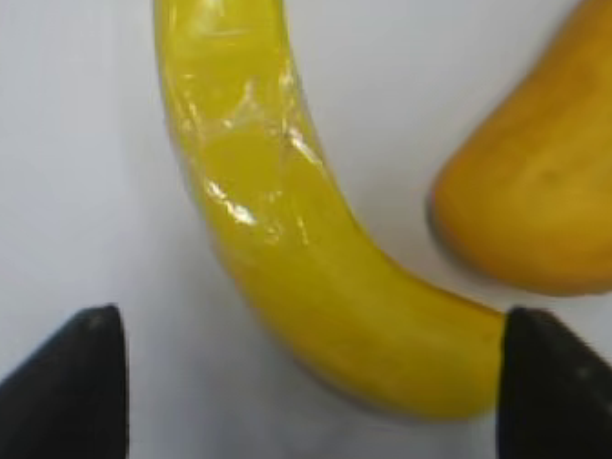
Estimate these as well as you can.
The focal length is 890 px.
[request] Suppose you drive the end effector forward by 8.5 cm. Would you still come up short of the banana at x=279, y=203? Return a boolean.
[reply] true
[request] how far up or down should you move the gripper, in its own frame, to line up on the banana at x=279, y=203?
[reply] 2.7 cm down
